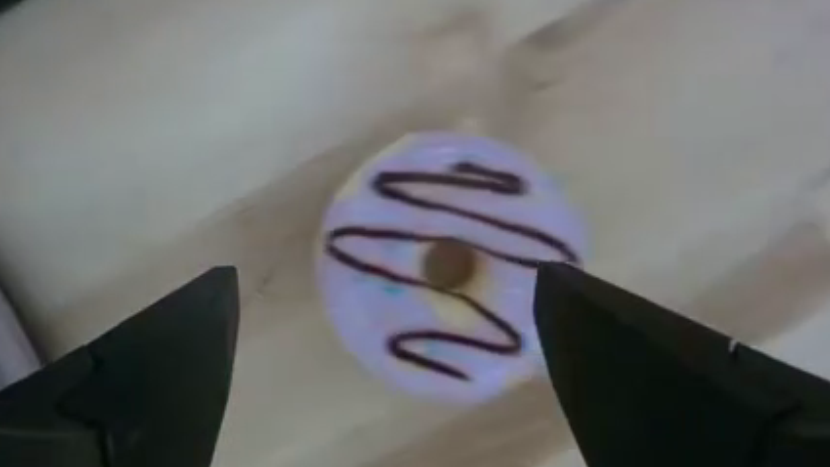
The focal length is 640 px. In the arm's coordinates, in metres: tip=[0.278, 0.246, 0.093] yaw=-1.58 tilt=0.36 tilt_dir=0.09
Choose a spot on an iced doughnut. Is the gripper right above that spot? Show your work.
Iced doughnut: at (450, 280)
Going straight down, the gripper lands at: (383, 251)
Error right in the image ≈ 0.020 m
Error up in the image ≈ -0.009 m
Image right, in the arm's axes = (cos(yaw), sin(yaw)) = (cos(-1.58), sin(-1.58)) = (-0.009, -1.000)
Image up, in the arm's axes = (-sin(yaw), cos(yaw)) = (1.000, -0.009)
Move = error right × image right + error up × image up = 0.020 × (-0.009, -1.000) + (-0.009) × (1.000, -0.009) = (-0.009, -0.020) m
Goal = tip + move = (0.278, 0.246) + (-0.009, -0.020) = (0.269, 0.226) m
Distance to move = √((-0.009)² + (-0.020)²) = 0.022 m
Lined up (within 0.02 m)? 0.022 ≥ 0.02, so no
